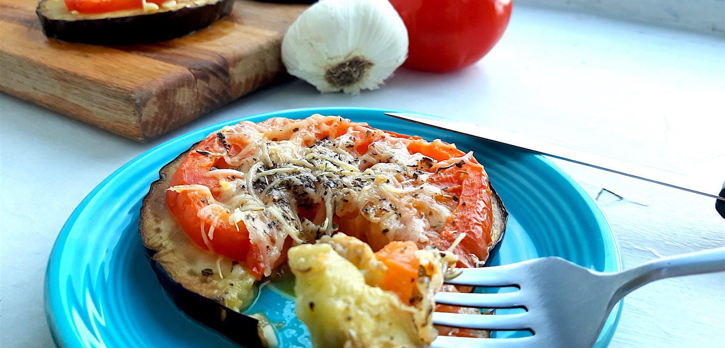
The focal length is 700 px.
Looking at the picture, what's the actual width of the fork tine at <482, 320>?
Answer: 0.4cm
